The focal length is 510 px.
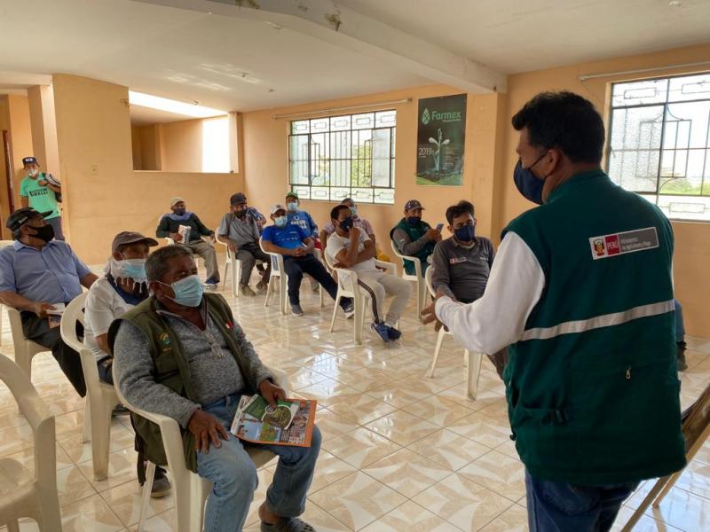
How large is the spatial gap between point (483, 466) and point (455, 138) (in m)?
4.56

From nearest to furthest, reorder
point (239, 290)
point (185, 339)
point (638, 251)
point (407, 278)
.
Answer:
point (638, 251) → point (185, 339) → point (407, 278) → point (239, 290)

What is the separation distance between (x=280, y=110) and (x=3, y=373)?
7.64 meters

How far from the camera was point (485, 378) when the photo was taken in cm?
353

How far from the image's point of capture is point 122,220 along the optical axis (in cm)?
824

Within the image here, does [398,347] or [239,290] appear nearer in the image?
[398,347]

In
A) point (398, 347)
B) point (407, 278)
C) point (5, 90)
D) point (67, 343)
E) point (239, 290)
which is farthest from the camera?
point (5, 90)

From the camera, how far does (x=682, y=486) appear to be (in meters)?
2.28

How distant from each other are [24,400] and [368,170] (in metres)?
6.27

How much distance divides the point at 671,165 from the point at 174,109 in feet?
29.0

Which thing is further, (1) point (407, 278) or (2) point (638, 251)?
(1) point (407, 278)

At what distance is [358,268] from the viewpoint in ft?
15.2

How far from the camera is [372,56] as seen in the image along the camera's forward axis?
450cm

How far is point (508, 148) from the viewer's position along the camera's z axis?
19.2 ft

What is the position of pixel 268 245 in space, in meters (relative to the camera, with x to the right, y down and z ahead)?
(-0.92, -0.22, 5.46)

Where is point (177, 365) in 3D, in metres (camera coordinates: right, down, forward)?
(-0.61, 0.34, 1.75)

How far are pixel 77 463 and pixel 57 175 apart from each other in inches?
263

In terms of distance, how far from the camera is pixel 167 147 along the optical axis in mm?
12203

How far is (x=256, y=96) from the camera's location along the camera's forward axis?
7.99 meters

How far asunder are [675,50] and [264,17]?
3583 millimetres

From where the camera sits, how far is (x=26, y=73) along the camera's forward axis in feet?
23.5

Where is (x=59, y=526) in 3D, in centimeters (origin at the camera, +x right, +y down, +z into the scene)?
(-92, 81, 160)

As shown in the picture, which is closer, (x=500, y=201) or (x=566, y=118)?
(x=566, y=118)
